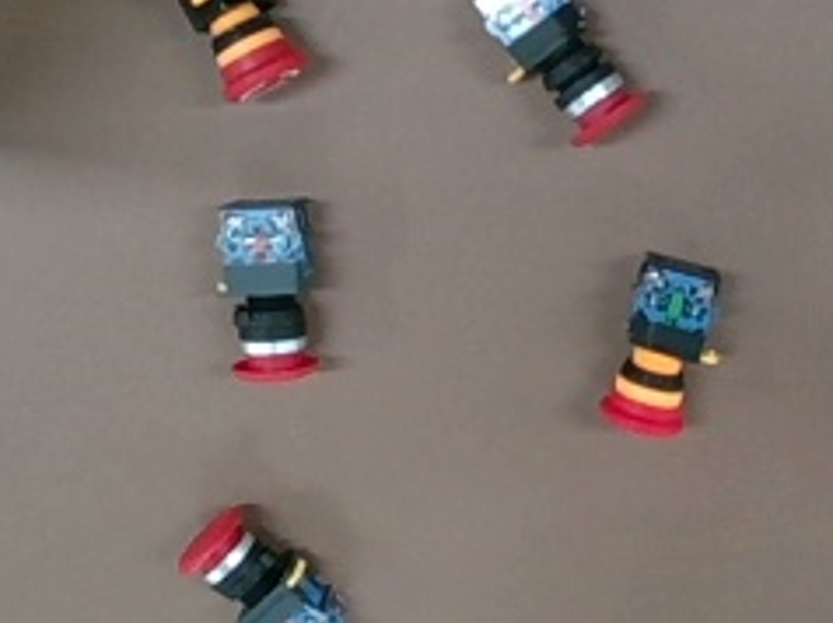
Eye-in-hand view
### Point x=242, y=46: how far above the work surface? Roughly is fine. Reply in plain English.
Relative to the work surface, the height of point x=242, y=46 is 3 centimetres.

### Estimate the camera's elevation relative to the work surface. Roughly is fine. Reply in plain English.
The camera is 60 centimetres above the work surface.

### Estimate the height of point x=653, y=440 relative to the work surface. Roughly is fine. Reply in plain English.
Point x=653, y=440 is 0 centimetres above the work surface.

